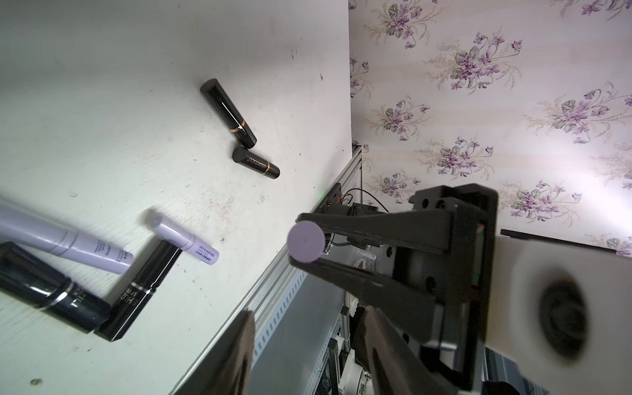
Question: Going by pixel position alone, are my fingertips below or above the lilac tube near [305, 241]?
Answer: below

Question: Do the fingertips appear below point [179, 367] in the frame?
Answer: no

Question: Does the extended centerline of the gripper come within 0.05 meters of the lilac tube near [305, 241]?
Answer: yes

